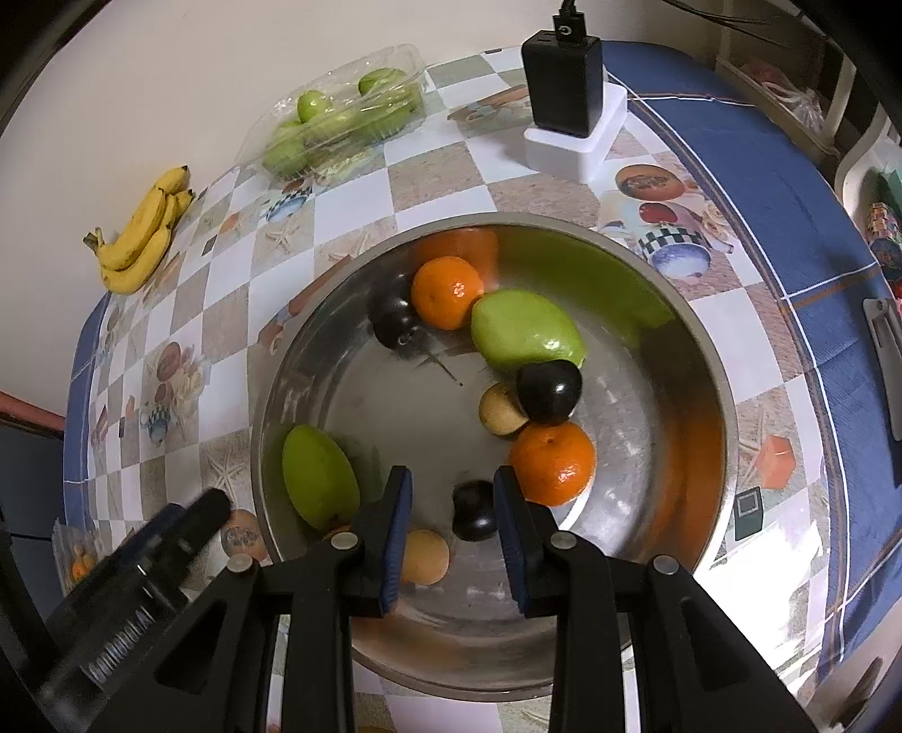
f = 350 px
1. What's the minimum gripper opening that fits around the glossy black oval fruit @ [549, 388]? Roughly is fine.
25 millimetres.
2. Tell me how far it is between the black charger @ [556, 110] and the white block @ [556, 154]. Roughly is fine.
31 millimetres.
